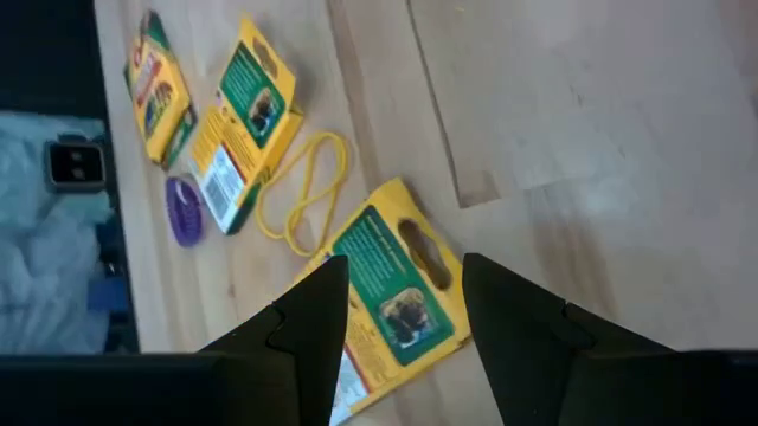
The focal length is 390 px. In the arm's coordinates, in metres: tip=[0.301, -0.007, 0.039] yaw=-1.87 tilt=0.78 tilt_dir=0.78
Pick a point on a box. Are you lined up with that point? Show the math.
Box: pixel (254, 118)
Where the gripper would land if lowered straight down: (488, 258)
Gap right in the picture ≈ -0.134 m
Gap up in the picture ≈ 0.069 m
Picture right, in the arm's axes = (cos(yaw), sin(yaw)) = (cos(-1.87), sin(-1.87)) = (-0.295, -0.956)
Picture up, in the arm's axes = (-sin(yaw), cos(yaw)) = (0.956, -0.295)
Move = gap right × picture right + gap up × picture up = -0.134 × (-0.295, -0.956) + 0.069 × (0.956, -0.295) = (0.105, 0.108) m
Goal = tip + move = (0.301, -0.007) + (0.105, 0.108) = (0.406, 0.101) m
Length of the move = √(0.105² + 0.108²) = 0.151 m
Lined up (within 0.02 m)? 0.151 ≥ 0.02, so no
